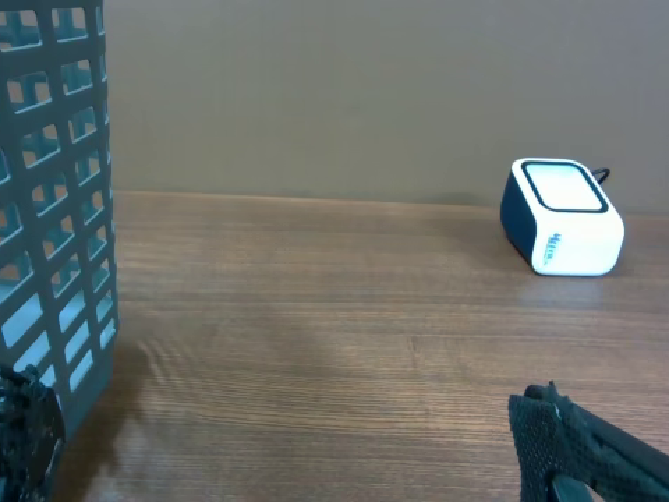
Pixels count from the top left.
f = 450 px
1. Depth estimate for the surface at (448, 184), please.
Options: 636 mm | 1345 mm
636 mm
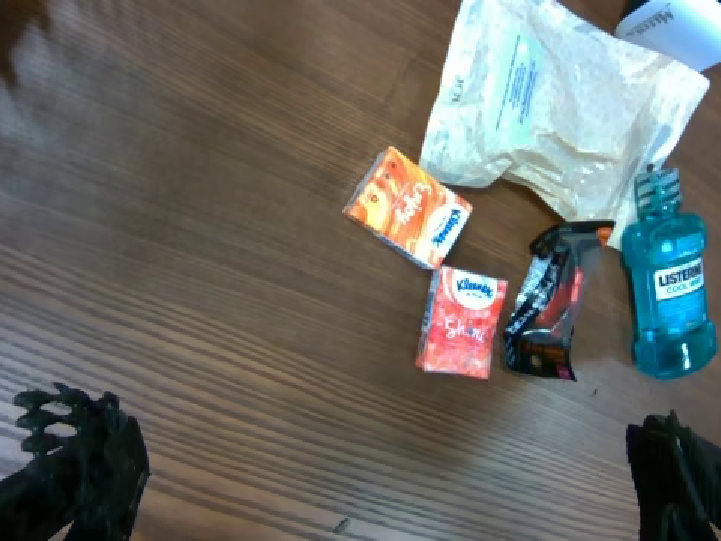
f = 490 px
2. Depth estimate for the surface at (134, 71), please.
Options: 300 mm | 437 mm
300 mm
